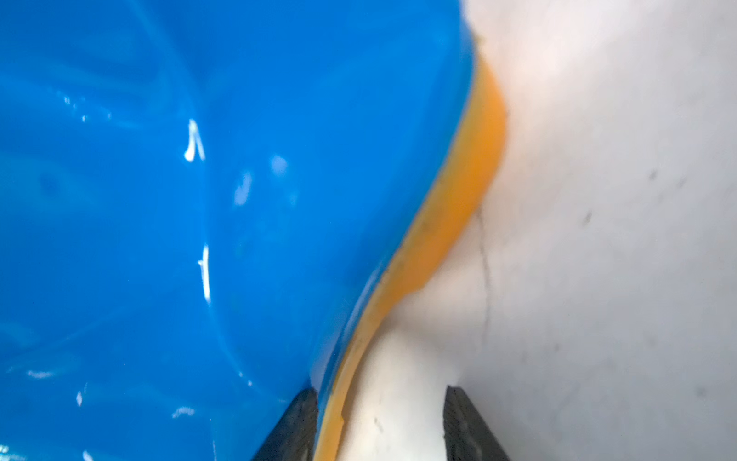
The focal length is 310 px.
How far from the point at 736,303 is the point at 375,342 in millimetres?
98

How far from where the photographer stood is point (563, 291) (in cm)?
7.7

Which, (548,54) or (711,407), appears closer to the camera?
(711,407)

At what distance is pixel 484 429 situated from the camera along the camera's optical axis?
0.241 feet

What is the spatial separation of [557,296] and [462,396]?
0.120 feet

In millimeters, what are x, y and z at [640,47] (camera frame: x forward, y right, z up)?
(68, 63, 39)

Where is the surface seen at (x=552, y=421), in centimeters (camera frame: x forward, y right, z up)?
(7.8, 4.8, -4.6)

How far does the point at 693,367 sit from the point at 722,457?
0.61 inches

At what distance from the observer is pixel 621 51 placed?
0.230 ft

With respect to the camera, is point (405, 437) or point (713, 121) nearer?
point (713, 121)

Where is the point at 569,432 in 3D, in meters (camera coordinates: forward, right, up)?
(0.075, 0.050, -0.047)

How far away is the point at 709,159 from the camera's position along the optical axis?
0.198 feet

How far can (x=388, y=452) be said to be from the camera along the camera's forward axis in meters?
0.113

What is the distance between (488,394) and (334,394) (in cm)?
5.2

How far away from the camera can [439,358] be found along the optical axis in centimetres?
10.1

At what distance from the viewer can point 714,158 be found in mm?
60

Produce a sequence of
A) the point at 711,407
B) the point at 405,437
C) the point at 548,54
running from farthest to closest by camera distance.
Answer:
the point at 405,437 > the point at 548,54 > the point at 711,407

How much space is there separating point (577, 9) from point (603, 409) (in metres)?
0.092

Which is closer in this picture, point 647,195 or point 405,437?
point 647,195

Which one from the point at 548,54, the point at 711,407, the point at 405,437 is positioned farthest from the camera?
the point at 405,437

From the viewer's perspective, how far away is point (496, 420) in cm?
8.7

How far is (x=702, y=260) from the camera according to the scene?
0.061 metres
